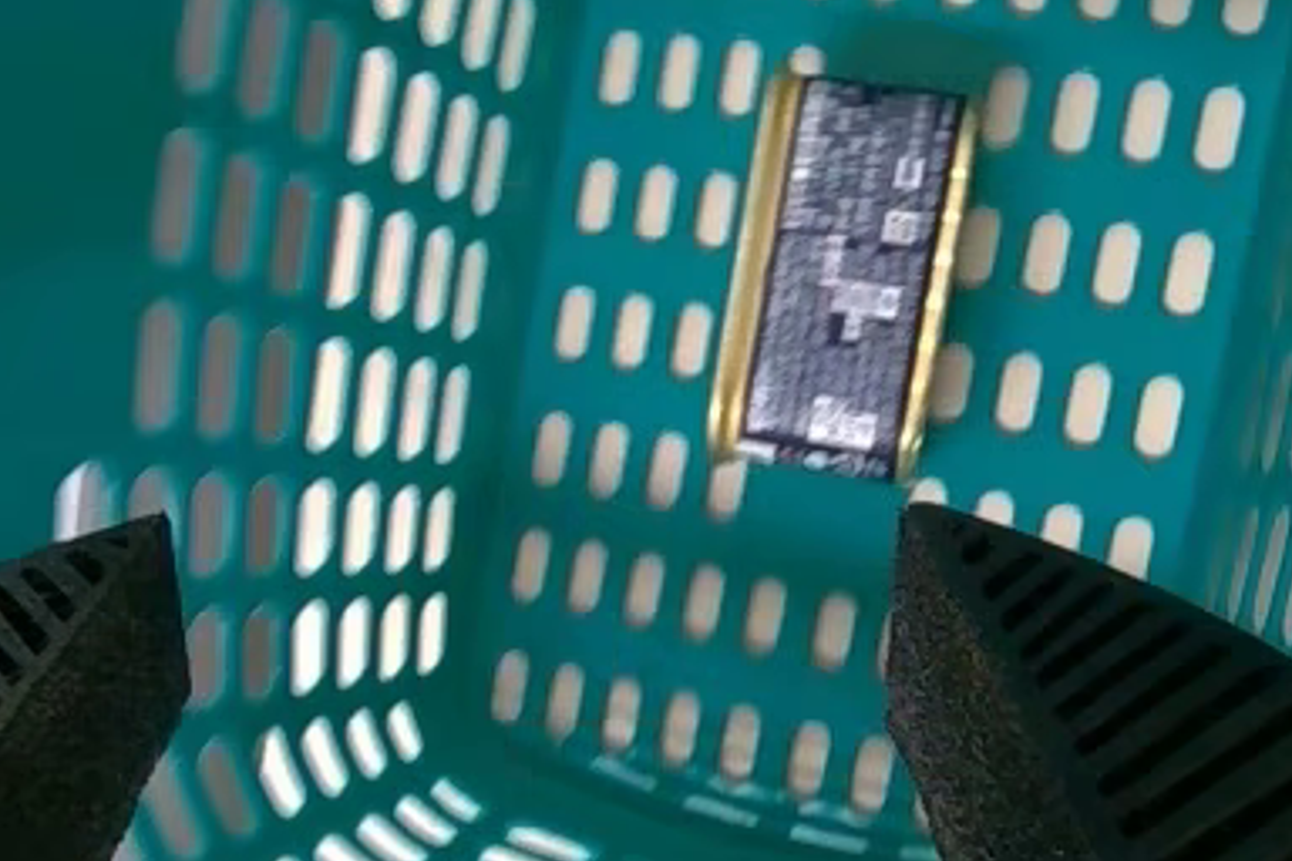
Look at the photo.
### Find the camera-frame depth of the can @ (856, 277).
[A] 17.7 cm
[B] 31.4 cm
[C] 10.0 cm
B

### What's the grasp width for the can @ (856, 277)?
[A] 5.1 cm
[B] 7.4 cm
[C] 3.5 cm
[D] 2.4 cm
A

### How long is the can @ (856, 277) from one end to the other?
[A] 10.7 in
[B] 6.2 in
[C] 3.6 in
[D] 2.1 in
C

